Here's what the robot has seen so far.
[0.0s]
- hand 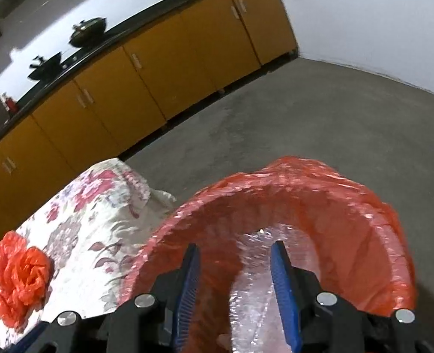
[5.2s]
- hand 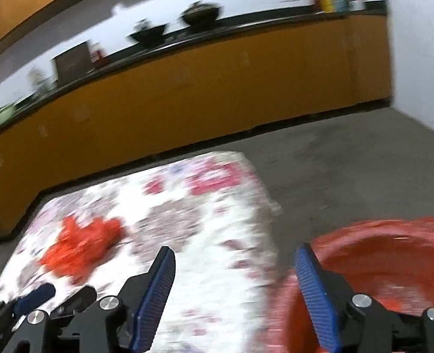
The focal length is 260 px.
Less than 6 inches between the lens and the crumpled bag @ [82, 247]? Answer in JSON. {"estimate": false}
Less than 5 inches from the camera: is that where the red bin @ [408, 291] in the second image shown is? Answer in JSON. {"estimate": false}
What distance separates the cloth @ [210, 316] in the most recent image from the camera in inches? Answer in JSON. {"estimate_in": 10.5}
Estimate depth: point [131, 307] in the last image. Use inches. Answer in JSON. {"estimate_in": 3.0}
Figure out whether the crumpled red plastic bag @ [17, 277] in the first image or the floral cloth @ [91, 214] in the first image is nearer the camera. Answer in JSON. {"estimate": "crumpled red plastic bag"}
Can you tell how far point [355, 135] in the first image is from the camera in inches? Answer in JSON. {"estimate_in": 40.5}
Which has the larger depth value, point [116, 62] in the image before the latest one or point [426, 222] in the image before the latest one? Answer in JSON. {"estimate": "point [116, 62] in the image before the latest one"}
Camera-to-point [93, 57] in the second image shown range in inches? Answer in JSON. {"estimate_in": 78.3}
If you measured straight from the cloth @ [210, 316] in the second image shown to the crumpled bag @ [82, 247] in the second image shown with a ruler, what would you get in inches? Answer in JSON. {"estimate_in": 9.4}
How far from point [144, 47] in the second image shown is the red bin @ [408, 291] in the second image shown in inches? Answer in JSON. {"estimate_in": 80.4}
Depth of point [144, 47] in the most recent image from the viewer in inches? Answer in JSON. {"estimate_in": 69.5}
